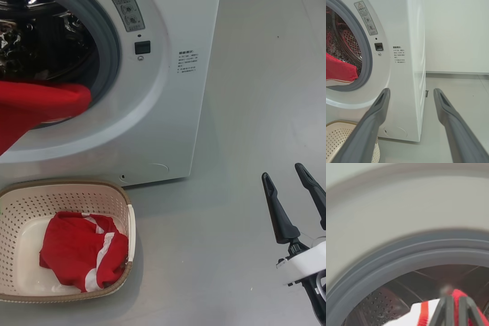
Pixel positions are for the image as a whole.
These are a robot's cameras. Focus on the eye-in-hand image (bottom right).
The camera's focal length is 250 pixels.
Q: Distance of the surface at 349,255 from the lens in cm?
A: 22.7 cm
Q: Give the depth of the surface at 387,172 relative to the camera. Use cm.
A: 20.8 cm
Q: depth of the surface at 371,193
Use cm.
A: 21.5 cm
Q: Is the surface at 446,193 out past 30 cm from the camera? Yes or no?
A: no
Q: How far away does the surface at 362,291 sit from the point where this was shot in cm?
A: 23.2 cm
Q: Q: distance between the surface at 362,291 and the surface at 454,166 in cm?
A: 13.4 cm
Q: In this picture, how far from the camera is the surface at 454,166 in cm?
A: 20.0 cm
